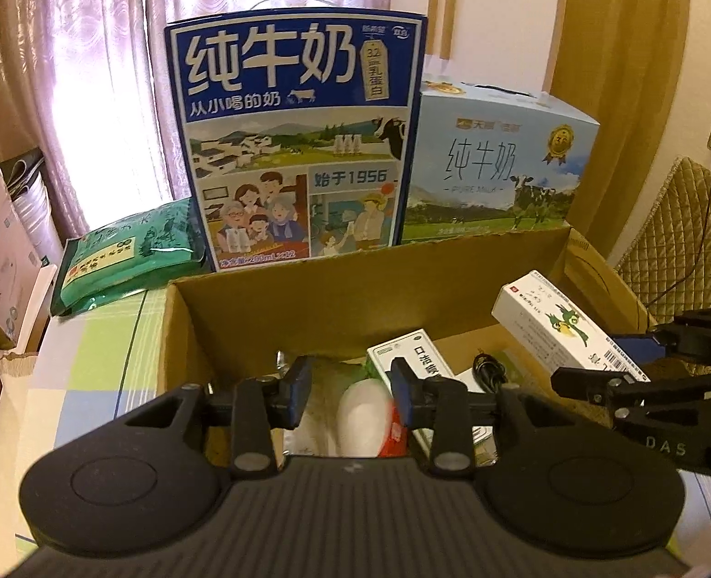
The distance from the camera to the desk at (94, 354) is 284mm.
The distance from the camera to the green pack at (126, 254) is 321mm.
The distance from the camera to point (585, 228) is 713mm.
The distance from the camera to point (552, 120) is 318mm.
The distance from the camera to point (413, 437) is 232mm.
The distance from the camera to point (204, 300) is 207mm.
